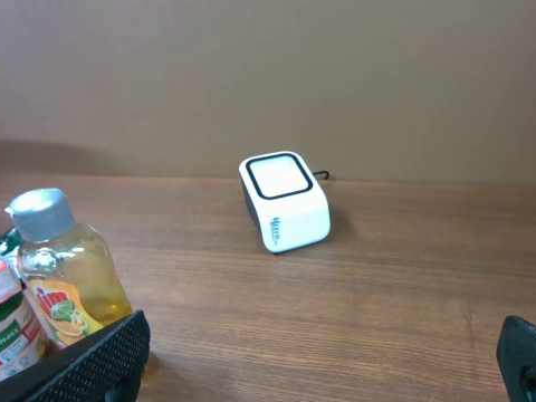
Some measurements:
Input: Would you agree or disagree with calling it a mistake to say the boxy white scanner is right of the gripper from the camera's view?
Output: agree
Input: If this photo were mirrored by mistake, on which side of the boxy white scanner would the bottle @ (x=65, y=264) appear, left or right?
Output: right
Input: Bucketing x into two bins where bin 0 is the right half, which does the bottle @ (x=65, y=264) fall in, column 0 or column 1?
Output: column 1
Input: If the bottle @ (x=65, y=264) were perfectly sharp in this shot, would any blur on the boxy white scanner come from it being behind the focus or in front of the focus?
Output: behind the focus
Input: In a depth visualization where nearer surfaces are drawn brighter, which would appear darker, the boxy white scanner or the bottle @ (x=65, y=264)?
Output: the boxy white scanner
